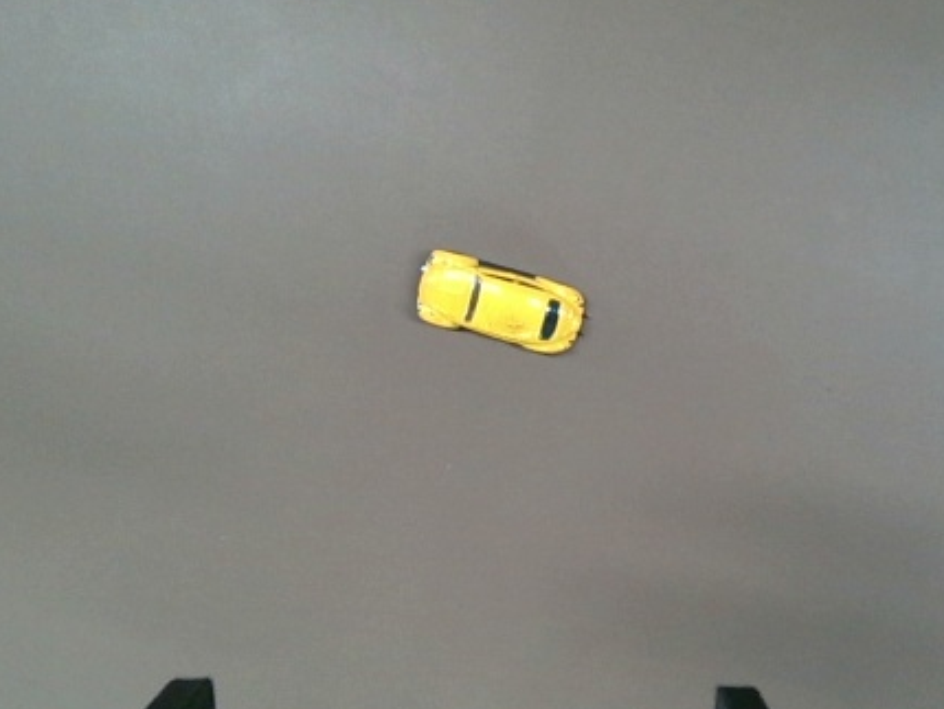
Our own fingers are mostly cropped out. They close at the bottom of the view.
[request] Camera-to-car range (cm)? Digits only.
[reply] 52.7
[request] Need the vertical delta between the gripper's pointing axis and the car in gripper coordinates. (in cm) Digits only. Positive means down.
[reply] -7.4
